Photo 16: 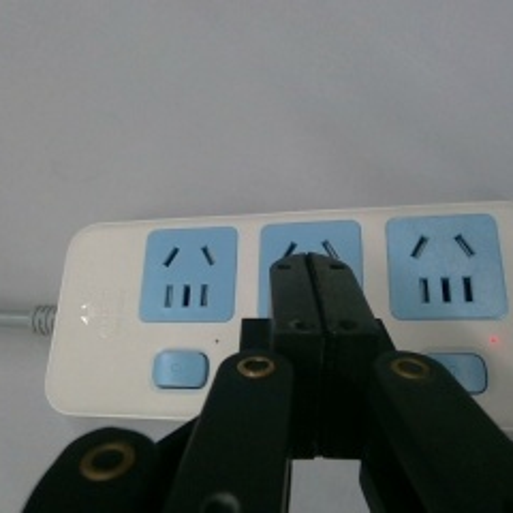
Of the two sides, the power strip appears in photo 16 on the left.
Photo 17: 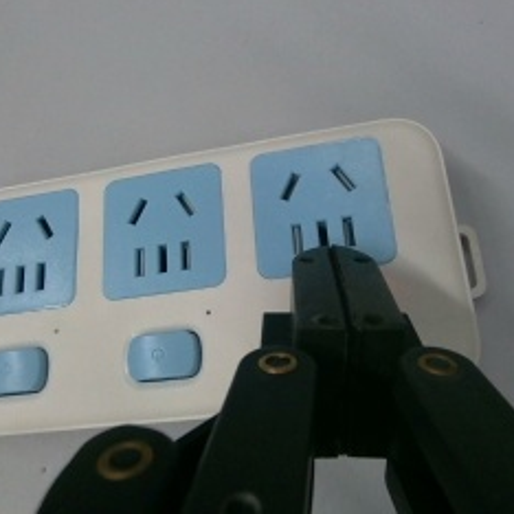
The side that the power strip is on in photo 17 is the left.
